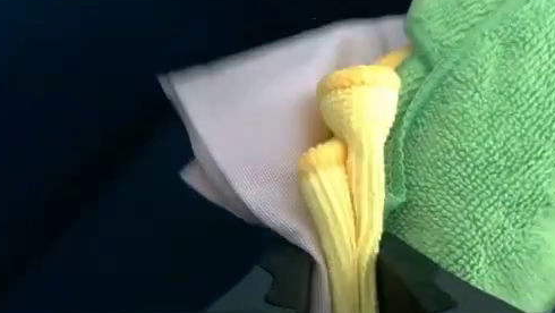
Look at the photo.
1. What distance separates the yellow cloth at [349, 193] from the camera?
3.3 inches
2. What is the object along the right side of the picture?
It is a green cloth with a fluffy, towel-like texture.
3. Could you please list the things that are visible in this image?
A yellow ribbed fabric item, a pale pinkish-white cloth, a green textured cloth and parts of a dark gripper are visible.
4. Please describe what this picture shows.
The picture shows a close view of a folded yellow ribbed fabric item at the gripper, with a pale pinkish-white cloth and a green textured cloth beside it against a very dark blue background.
